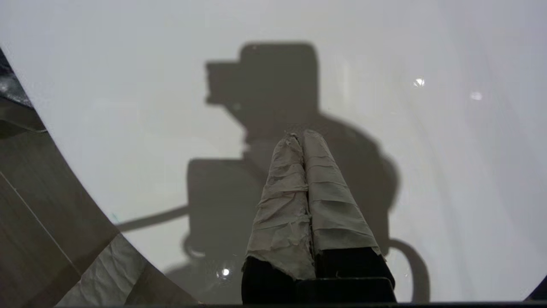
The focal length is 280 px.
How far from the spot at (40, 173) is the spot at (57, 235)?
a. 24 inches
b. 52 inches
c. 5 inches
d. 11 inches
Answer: c
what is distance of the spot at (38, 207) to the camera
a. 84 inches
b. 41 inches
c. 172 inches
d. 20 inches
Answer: d
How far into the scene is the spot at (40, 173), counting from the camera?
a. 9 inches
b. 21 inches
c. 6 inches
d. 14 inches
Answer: b
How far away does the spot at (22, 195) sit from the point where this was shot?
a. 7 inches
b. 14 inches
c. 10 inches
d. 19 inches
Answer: d
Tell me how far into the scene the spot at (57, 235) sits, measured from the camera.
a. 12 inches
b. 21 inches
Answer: b
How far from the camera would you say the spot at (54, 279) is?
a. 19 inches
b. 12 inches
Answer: a
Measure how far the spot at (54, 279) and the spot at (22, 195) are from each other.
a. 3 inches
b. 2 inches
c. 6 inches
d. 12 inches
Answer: c
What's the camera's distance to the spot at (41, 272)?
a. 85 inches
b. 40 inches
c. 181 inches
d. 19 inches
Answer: d
